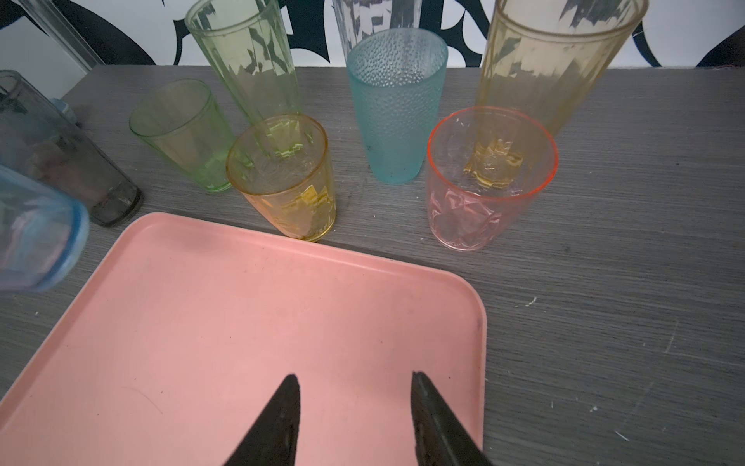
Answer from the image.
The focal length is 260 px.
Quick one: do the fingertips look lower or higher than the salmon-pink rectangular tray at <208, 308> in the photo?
Lower.
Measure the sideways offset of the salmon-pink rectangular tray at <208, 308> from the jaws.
Left by 5.5 inches.
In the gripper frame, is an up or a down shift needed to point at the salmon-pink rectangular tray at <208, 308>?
Down.
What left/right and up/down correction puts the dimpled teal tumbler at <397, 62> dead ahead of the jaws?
Right by 1.5 inches / up by 4.4 inches.
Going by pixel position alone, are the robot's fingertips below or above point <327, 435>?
Above.
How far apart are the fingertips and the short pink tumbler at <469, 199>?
Around 5.0 inches.
